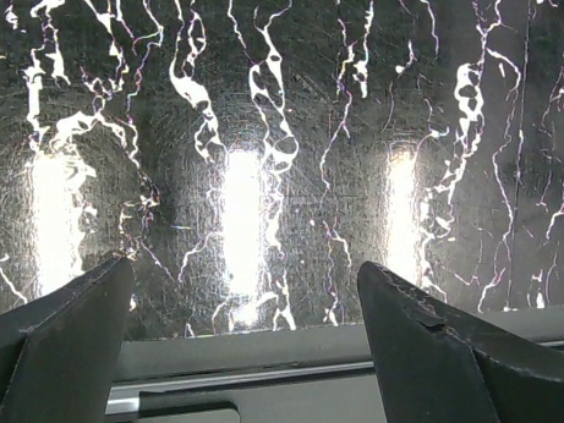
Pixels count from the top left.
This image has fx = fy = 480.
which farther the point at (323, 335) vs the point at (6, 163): the point at (323, 335)
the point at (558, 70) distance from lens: 40cm
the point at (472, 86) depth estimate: 38cm
